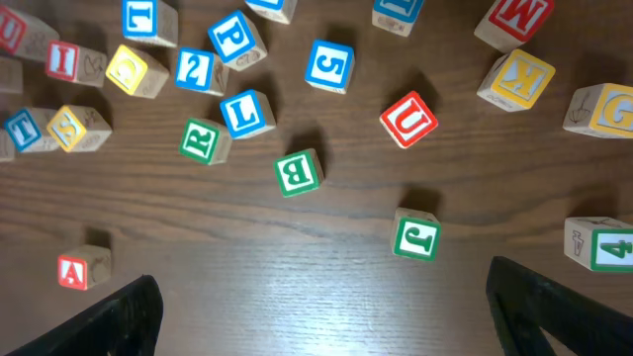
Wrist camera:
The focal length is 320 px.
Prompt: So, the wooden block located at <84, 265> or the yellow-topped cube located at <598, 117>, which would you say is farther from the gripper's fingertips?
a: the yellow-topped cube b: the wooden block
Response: b

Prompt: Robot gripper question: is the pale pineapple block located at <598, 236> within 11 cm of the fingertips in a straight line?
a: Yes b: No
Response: b

